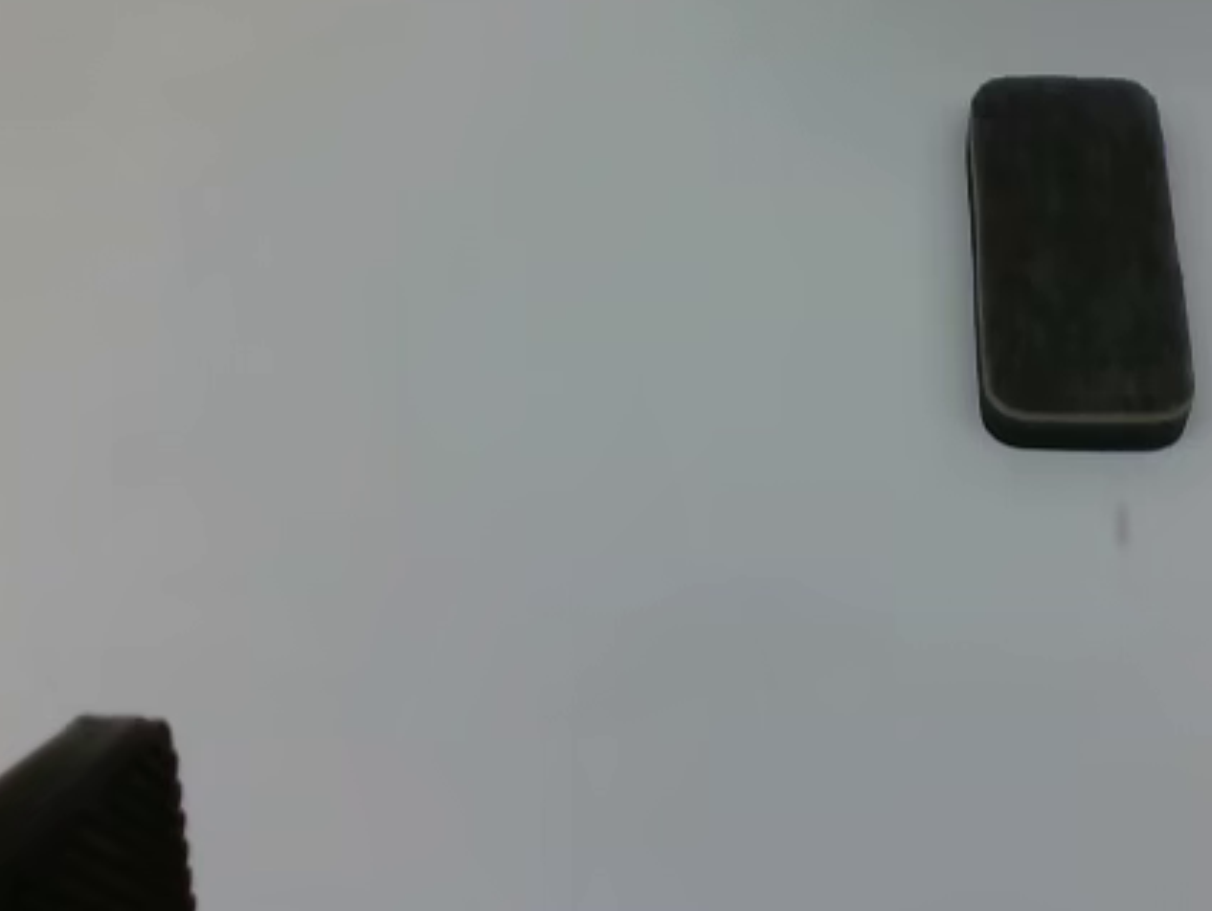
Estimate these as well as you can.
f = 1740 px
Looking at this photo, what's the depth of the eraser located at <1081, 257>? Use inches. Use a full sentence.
The distance between the lens and the eraser located at <1081, 257> is 17.3 in.
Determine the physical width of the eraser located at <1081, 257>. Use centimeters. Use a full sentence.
The eraser located at <1081, 257> has a width of 5.1 cm.
